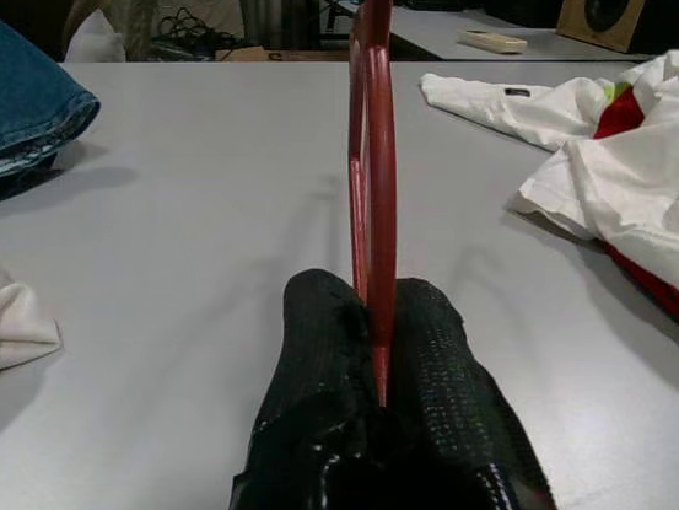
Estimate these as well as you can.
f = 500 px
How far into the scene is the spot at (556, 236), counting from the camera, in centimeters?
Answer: 31.5
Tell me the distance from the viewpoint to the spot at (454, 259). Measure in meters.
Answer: 0.286
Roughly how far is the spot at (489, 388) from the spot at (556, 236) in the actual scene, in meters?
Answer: 0.276
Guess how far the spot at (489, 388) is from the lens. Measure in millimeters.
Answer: 66
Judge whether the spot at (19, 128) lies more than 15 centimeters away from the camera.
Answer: Yes
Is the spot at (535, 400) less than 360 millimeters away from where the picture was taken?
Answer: Yes
